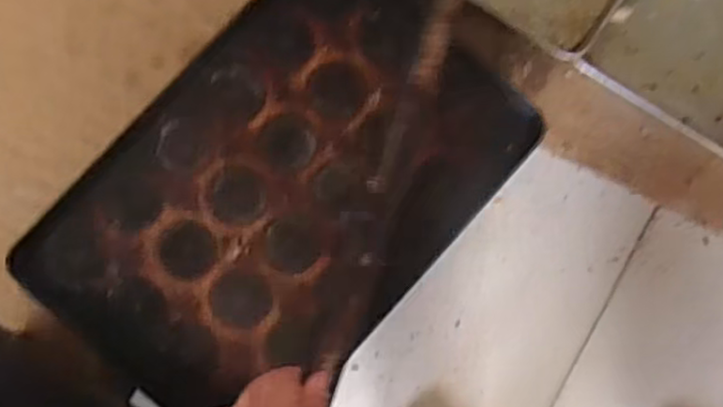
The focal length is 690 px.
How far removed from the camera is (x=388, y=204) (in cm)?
89.5

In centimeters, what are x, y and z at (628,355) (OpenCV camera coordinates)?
(42.6, 24.4, 105.9)

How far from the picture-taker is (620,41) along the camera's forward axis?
104.0cm

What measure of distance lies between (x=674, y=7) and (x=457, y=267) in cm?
53.5

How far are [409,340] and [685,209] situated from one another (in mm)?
490

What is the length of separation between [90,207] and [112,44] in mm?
318

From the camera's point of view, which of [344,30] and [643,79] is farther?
[643,79]

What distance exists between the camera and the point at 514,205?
107.6 centimetres

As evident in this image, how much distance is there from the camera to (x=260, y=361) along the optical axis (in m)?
0.919

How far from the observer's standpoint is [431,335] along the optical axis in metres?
1.074

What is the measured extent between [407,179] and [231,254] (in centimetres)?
25.0

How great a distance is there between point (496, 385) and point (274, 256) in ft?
1.362

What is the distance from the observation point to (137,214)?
3.061ft

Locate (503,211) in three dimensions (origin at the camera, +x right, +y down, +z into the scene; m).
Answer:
(0.226, 0.013, 1.078)

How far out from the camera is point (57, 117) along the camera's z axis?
1.110 m

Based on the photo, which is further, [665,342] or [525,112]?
[665,342]

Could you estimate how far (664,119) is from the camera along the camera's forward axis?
103.5 centimetres

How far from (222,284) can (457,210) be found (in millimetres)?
318

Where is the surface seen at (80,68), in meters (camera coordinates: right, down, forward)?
(-0.416, -0.204, 1.116)

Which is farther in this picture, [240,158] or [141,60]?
[141,60]

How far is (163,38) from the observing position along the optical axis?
1118 mm
